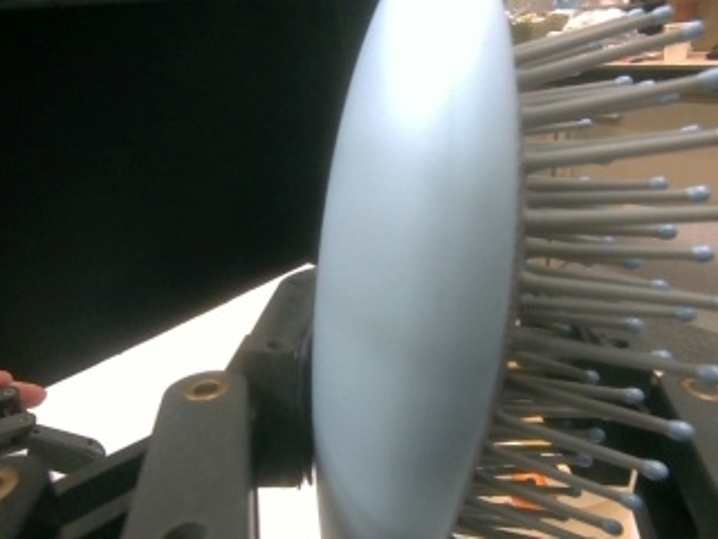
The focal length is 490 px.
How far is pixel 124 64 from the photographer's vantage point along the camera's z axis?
0.97 m

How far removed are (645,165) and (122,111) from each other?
1460 mm

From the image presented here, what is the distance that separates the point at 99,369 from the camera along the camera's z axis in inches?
19.81

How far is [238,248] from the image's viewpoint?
1252 millimetres

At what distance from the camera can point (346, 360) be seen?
6.1 cm

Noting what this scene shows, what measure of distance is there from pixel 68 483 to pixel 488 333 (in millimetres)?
57

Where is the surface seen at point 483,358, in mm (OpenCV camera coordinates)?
(14, 10, 54)

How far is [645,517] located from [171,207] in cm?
114.8

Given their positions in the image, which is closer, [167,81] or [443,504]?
[443,504]

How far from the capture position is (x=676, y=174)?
4.709 ft

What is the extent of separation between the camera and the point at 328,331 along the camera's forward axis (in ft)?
0.21

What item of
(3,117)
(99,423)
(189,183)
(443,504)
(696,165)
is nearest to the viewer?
(443,504)

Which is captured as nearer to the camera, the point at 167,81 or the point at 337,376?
the point at 337,376

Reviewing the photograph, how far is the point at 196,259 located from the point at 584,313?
118.9cm

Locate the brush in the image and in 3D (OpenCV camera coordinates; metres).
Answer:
(413,279), at (0.006, 0.001, 0.054)

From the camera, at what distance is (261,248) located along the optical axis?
4.256 ft

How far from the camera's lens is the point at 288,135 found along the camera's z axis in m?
1.25

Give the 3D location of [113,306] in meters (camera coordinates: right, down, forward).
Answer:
(-0.531, 0.080, 1.081)
